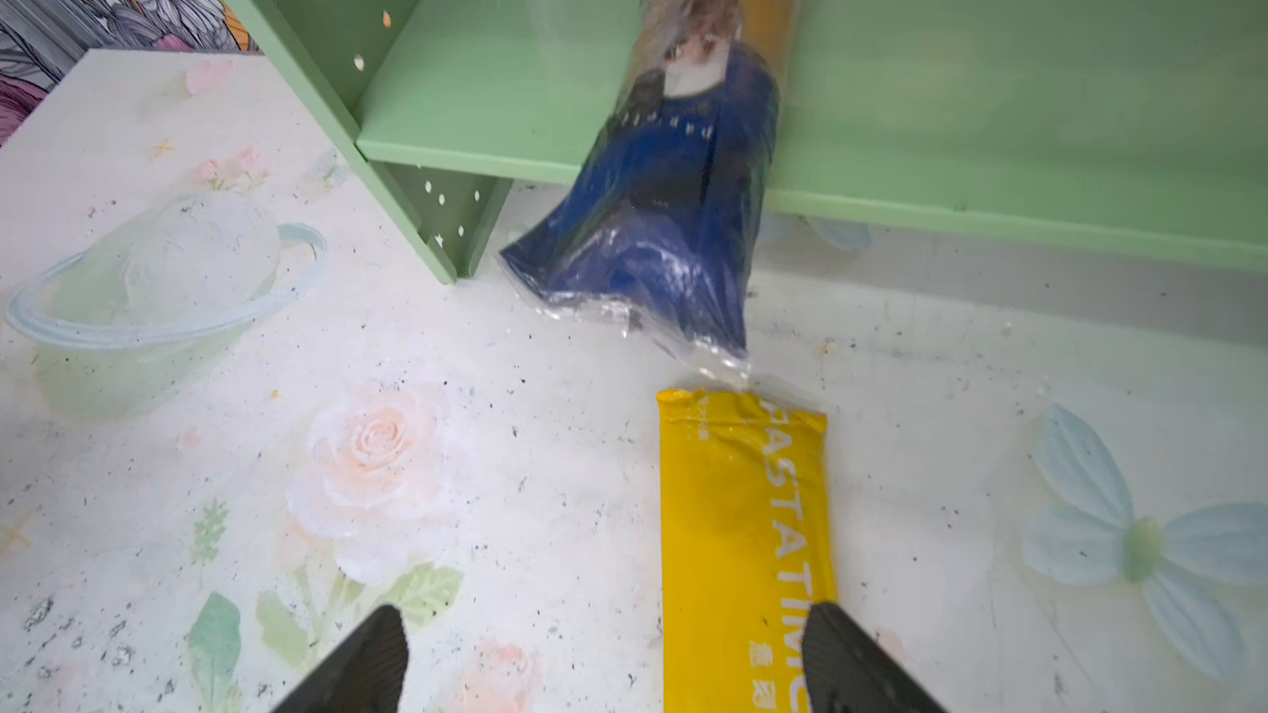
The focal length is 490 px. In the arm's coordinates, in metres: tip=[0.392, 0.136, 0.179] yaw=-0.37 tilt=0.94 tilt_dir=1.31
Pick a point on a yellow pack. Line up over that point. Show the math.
Yellow pack: at (745, 528)
Spot straight below the gripper: (651, 622)
Offset right in the image ≈ 0.046 m
Offset up in the image ≈ 0.035 m
Image right, in the arm's axes = (cos(yaw), sin(yaw)) = (cos(-0.37), sin(-0.37)) = (0.932, -0.362)
Image up, in the arm's axes = (-sin(yaw), cos(yaw)) = (0.362, 0.932)
Move = offset right × image right + offset up × image up = 0.046 × (0.932, -0.362) + 0.035 × (0.362, 0.932) = (0.056, 0.016) m
Goal = tip + move = (0.392, 0.136) + (0.056, 0.016) = (0.448, 0.152) m
Length of the move = √(0.056² + 0.016²) = 0.058 m
Already lined up (within 0.02 m)? 0.058 ≥ 0.02, so no
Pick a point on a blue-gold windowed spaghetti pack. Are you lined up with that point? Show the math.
Blue-gold windowed spaghetti pack: at (639, 252)
Spot straight below the gripper: (651, 622)
Offset right in the image ≈ 0.011 m (measured parallel to the ground, though from here the point appears left of the landing spot)
Offset up in the image ≈ 0.086 m
Image right, in the arm's axes = (cos(yaw), sin(yaw)) = (cos(-0.37), sin(-0.37)) = (0.932, -0.362)
Image up, in the arm's axes = (-sin(yaw), cos(yaw)) = (0.362, 0.932)
Move = offset right × image right + offset up × image up = 0.011 × (0.932, -0.362) + 0.086 × (0.362, 0.932) = (0.041, 0.076) m
Goal = tip + move = (0.392, 0.136) + (0.041, 0.076) = (0.433, 0.212) m
Length of the move = √(0.041² + 0.076²) = 0.086 m
Lined up (within 0.02 m)? 0.086 ≥ 0.02, so no
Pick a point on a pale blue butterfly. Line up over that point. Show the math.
Pale blue butterfly: at (1089, 546)
Spot straight below the gripper: (651, 622)
Offset right in the image ≈ 0.208 m
Offset up in the image ≈ 0.028 m
Image right, in the arm's axes = (cos(yaw), sin(yaw)) = (cos(-0.37), sin(-0.37)) = (0.932, -0.362)
Image up, in the arm's axes = (-sin(yaw), cos(yaw)) = (0.362, 0.932)
Move = offset right × image right + offset up × image up = 0.208 × (0.932, -0.362) + 0.028 × (0.362, 0.932) = (0.204, -0.049) m
Goal = tip + move = (0.392, 0.136) + (0.204, -0.049) = (0.596, 0.087) m
Length of the move = √(0.204² + (-0.049)²) = 0.210 m
Already lined up (within 0.02 m)? 0.210 ≥ 0.02, so no
